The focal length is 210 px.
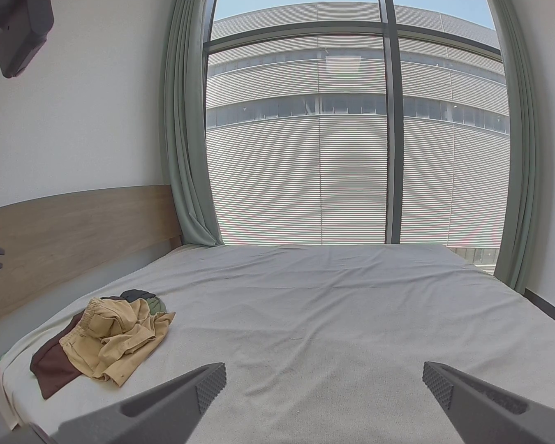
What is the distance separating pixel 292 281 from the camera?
0.852m

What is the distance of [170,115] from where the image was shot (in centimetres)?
147.9

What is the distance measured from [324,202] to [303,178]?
0.743 feet

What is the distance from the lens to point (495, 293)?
49.9cm

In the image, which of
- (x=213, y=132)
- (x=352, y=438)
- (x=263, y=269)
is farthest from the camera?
(x=213, y=132)

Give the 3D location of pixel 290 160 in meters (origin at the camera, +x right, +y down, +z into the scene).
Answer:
(0.086, -0.438, 1.513)

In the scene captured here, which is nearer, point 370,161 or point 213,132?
point 370,161

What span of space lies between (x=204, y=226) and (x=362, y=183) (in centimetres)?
118.4

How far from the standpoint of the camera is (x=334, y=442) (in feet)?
0.684

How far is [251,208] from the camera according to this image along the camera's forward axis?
1.603 metres

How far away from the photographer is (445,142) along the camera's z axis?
1148mm

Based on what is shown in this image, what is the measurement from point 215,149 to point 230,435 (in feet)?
5.462

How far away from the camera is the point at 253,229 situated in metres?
1.619

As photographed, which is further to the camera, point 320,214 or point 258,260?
point 320,214

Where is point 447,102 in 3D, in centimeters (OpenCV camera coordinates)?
(111.5, -89.8, 111.0)

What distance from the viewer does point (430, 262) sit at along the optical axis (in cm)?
88.5

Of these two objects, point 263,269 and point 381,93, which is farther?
point 381,93

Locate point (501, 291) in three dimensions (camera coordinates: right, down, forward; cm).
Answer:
(84.9, 23.7, 50.1)

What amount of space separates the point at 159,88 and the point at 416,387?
221.7 cm

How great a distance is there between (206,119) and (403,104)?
4.647ft

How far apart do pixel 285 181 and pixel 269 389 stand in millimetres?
1342

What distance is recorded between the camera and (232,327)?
571mm

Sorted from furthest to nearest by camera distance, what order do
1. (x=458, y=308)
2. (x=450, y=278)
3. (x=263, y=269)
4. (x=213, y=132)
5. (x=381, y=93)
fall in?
(x=213, y=132)
(x=381, y=93)
(x=263, y=269)
(x=450, y=278)
(x=458, y=308)
